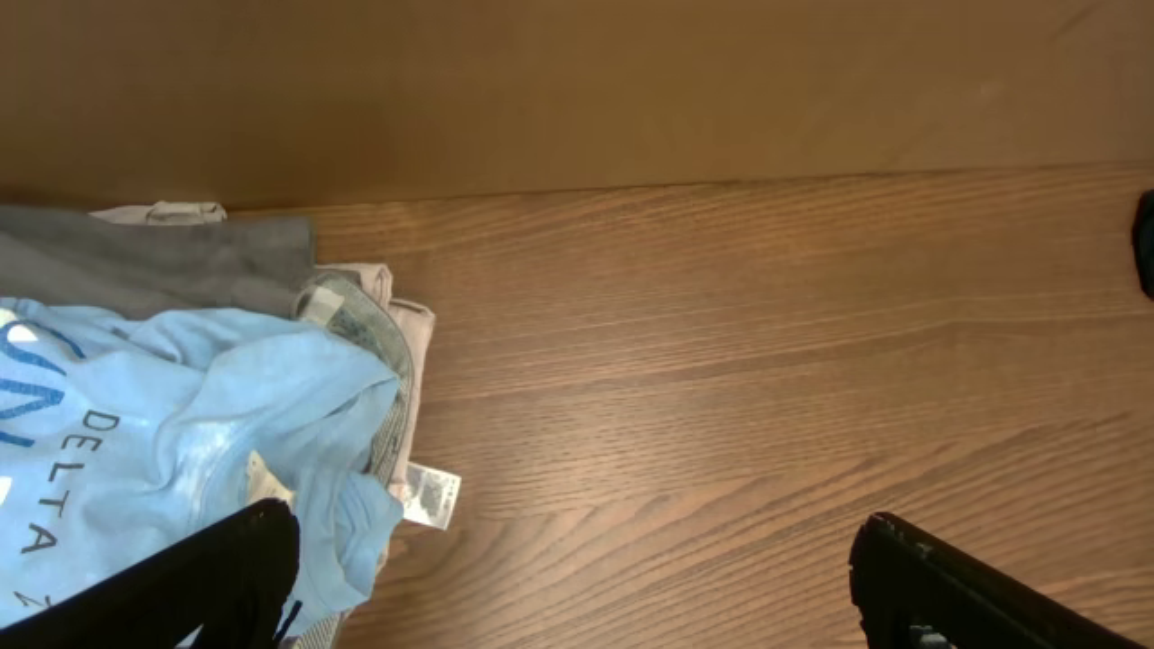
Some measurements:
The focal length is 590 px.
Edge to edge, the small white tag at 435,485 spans 34 millimetres.
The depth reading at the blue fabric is 281 millimetres.
